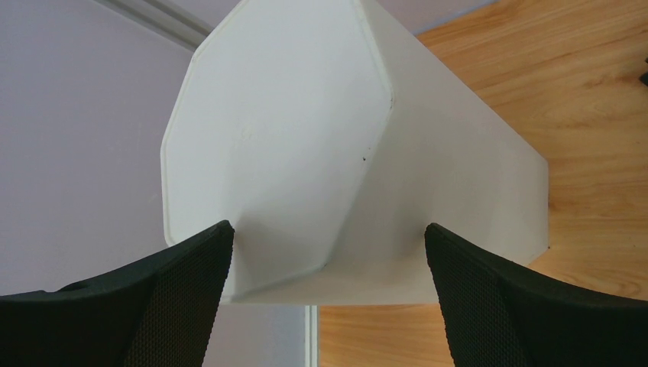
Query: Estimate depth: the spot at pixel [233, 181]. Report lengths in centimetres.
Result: about 14.8 cm
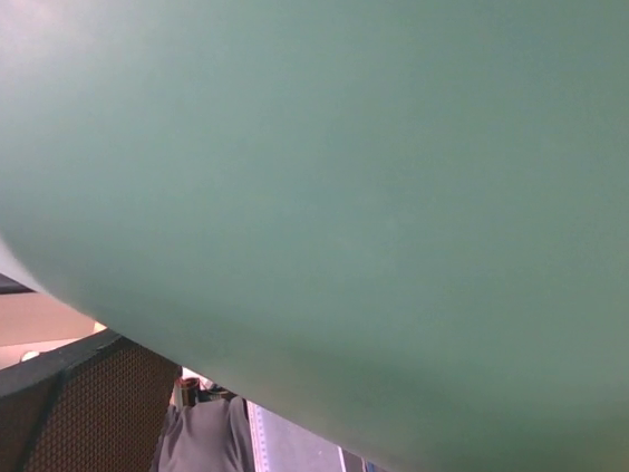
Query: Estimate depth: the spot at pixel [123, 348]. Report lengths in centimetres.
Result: about 10.6 cm
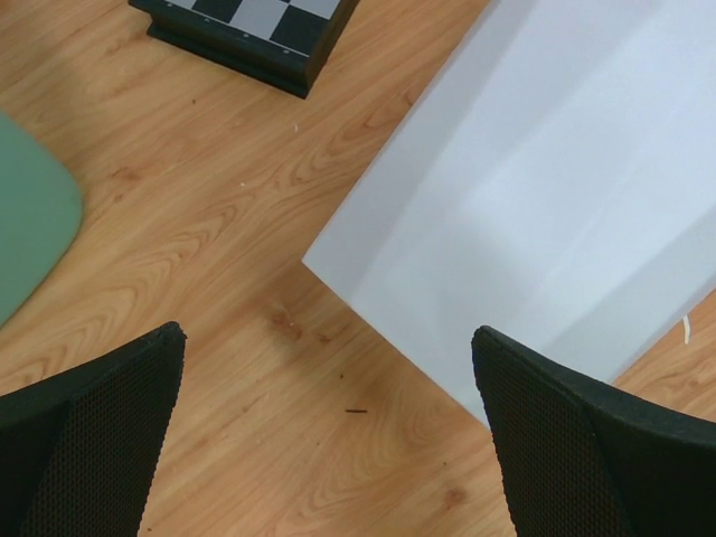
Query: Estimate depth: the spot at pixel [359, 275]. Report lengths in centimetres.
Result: about 22.8 cm
